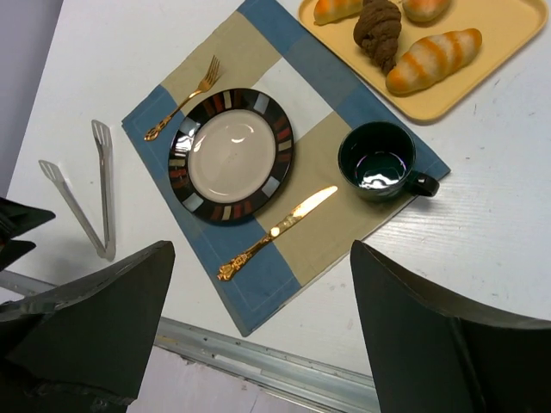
In terms of depth, which comes first from the camera: pixel (280, 104) or pixel (65, 221)? Use a full sentence. Answer: When pixel (280, 104) and pixel (65, 221) are compared by distance to the camera, the closer is pixel (280, 104).
Checking: how far is pixel (318, 258) from pixel (65, 221)? Tell me briefly. Answer: Straight-line distance, pixel (318, 258) to pixel (65, 221): 52.4 centimetres.
Compared with pixel (201, 214), is pixel (524, 292) farther from the camera? Answer: Nope.
Depth estimate for pixel (318, 258), please. Use a full sentence. Answer: In this image, the depth of pixel (318, 258) is roughly 47.8 centimetres.
What is the depth value of pixel (461, 212)? Use a full sentence. Answer: Seen from the camera, pixel (461, 212) lies at a depth of 42.8 centimetres.
